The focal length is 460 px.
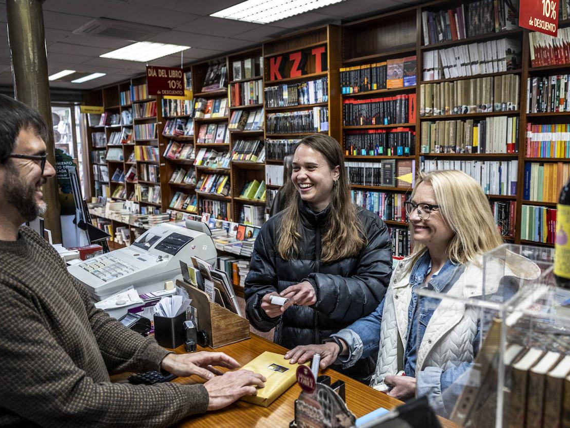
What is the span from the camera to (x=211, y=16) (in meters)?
4.26

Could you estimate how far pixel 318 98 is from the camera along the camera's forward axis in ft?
15.7

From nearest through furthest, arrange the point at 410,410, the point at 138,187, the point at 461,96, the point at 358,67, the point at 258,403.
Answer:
the point at 410,410, the point at 258,403, the point at 461,96, the point at 358,67, the point at 138,187

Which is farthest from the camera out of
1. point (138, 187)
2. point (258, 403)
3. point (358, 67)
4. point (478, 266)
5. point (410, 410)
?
point (138, 187)

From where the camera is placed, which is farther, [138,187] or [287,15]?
[138,187]

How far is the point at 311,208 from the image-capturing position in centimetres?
215

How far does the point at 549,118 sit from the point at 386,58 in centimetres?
165

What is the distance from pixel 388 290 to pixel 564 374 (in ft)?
3.50

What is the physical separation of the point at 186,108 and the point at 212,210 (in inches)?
62.8

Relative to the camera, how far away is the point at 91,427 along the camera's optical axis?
3.77 feet

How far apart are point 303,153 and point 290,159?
1.69 meters

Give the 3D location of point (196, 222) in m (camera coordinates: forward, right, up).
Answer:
(2.76, -0.53, -0.05)

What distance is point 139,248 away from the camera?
2.67 m

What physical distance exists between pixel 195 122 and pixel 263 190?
176 cm

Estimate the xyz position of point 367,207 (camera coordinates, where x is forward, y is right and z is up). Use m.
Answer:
(4.61, 0.83, 0.06)

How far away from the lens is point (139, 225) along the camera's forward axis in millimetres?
6903

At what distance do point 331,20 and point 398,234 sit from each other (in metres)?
2.20

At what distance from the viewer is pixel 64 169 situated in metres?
3.49

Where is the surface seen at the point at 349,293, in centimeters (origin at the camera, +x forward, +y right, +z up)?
(186, 26, -32)

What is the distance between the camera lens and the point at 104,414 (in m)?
1.15

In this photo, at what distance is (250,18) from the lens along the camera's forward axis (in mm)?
4366

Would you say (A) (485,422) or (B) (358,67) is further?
(B) (358,67)

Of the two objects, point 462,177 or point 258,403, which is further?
point 462,177
